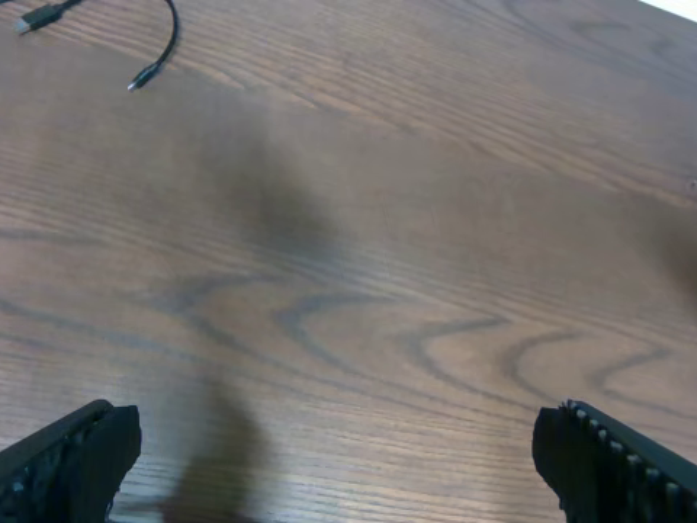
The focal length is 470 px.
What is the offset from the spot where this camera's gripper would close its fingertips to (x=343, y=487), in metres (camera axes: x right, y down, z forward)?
(-0.001, 0.138, 0.262)

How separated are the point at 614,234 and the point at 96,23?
0.57 meters

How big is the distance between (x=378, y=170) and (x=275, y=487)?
293 mm

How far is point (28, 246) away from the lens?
0.35 metres

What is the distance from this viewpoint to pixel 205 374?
0.36 metres

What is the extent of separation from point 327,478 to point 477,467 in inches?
5.04

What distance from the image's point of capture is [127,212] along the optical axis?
1.249ft

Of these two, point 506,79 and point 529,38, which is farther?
point 529,38

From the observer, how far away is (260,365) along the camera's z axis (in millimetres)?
370

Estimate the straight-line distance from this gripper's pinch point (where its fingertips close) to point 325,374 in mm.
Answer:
293

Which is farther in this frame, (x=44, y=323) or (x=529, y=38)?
(x=529, y=38)

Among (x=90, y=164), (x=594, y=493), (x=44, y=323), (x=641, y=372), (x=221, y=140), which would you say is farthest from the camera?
(x=641, y=372)

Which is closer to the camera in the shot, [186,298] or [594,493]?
[594,493]

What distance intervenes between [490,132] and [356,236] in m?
0.21

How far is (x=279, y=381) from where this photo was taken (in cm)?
37.0

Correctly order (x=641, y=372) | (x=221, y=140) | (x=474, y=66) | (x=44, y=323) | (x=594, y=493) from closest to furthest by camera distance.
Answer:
(x=594, y=493) → (x=44, y=323) → (x=221, y=140) → (x=641, y=372) → (x=474, y=66)

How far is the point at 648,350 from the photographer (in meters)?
0.48

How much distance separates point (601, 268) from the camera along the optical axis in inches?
19.77

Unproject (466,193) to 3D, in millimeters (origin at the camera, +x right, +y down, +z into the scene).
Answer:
(121, -69, 485)

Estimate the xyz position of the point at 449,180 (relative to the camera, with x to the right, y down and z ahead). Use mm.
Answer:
(103, -83, 484)

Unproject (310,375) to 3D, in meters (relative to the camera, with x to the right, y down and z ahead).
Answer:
(-0.031, 0.091, 0.378)

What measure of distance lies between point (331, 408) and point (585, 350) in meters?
0.26

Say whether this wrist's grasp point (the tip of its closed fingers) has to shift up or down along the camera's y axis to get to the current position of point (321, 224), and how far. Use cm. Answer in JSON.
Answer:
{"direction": "up", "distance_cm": 6.7}

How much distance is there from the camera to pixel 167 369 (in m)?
0.35

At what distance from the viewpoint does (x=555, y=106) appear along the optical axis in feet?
1.86

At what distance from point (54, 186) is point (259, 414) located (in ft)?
0.80

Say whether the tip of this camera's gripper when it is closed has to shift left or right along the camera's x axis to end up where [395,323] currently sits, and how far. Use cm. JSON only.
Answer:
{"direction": "right", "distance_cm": 4.4}
